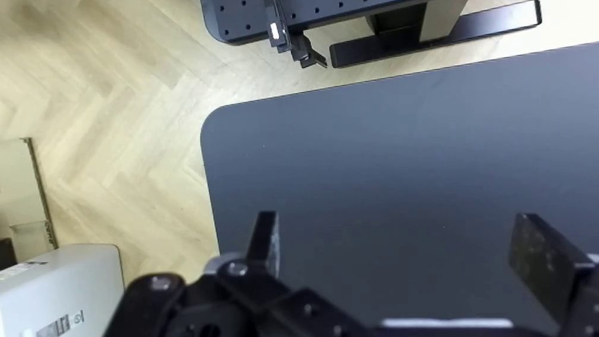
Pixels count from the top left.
Between the surface at x=253, y=204 and the surface at x=425, y=29, the distance is 66.2 cm.
The surface at x=161, y=82 is at a depth of 155.0 cm.
A string stretched from the surface at x=540, y=36 to the surface at x=274, y=302 would measure 132.8 cm.
The depth at the surface at x=253, y=204 is 68.2 cm.
Of the surface at x=353, y=97 and the surface at x=540, y=36, the one farther from the camera is the surface at x=540, y=36.
In camera coordinates, the surface at x=425, y=29 has a depth of 105.3 cm.
The real-world distance between the surface at x=161, y=82 and the surface at x=353, y=97 is approximately 110.1 cm.
